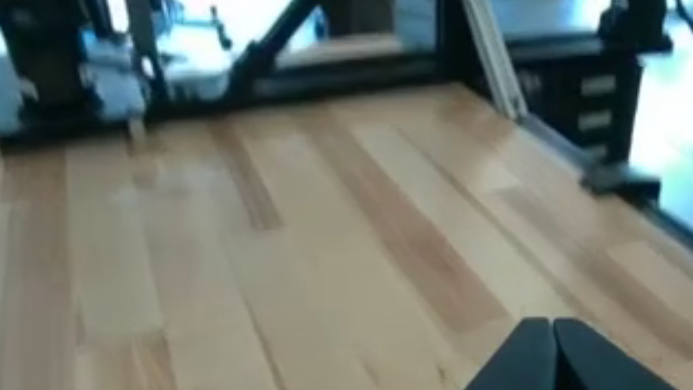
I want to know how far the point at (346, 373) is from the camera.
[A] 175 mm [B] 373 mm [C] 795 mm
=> B
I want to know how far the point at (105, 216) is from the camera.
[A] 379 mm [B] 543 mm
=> B
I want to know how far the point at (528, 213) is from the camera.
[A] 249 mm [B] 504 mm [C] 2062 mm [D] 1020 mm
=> B
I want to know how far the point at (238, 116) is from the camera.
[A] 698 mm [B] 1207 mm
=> A
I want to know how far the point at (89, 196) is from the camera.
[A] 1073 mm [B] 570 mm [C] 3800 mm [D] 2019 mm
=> B
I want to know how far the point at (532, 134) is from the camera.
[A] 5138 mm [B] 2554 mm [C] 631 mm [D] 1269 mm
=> C
